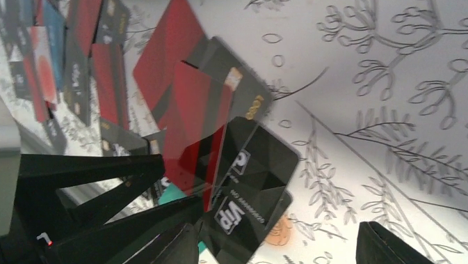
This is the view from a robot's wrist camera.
| claw tip to the red credit card at [196, 115] distance | 11 centimeters |
